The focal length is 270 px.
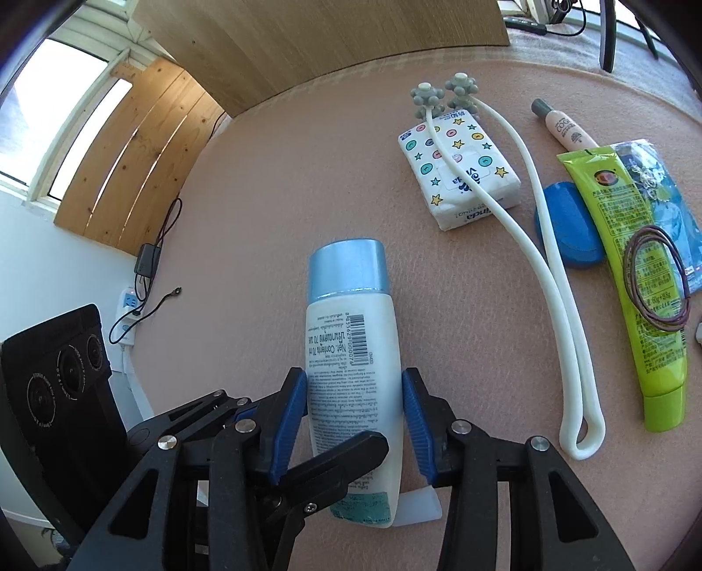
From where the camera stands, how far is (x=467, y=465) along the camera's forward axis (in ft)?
0.196

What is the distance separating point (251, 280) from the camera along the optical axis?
241mm

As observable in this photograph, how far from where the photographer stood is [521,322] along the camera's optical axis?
0.393 ft

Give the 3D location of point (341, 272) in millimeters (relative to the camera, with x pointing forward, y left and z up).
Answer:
(122, 5, 15)

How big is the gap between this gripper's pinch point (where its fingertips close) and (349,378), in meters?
0.019

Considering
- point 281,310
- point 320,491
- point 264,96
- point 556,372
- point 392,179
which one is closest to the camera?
point 320,491

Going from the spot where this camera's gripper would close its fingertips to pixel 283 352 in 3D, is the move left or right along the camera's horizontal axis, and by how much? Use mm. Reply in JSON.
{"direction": "left", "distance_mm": 53}

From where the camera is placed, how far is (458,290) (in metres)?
0.142

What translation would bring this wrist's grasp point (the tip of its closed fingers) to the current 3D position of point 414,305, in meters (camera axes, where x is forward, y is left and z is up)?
(0.025, -0.035, 0.036)

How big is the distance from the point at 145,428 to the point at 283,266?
0.537 ft

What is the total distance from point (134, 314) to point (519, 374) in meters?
0.605

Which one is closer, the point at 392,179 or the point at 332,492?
the point at 332,492

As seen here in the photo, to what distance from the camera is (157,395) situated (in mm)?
322

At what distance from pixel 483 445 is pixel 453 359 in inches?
2.81

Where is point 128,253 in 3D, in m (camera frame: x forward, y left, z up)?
(0.431, 0.487, 0.112)

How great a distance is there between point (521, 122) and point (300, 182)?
0.204 metres

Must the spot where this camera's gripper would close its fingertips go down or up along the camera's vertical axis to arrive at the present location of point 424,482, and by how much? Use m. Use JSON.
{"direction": "down", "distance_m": 0.062}

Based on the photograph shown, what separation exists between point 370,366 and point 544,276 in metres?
0.087

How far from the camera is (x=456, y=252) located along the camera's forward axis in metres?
0.147

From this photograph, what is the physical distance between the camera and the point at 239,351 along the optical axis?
0.227 meters

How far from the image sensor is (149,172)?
41.6 centimetres

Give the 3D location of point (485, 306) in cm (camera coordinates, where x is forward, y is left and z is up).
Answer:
(13.2, -7.0, -0.1)

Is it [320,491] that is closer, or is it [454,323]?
[320,491]

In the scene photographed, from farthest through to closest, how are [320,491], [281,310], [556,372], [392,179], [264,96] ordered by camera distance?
[264,96]
[281,310]
[392,179]
[556,372]
[320,491]

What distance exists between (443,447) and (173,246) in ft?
1.643

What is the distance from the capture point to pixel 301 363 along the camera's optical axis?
187 millimetres

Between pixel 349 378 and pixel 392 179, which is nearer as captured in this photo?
pixel 349 378
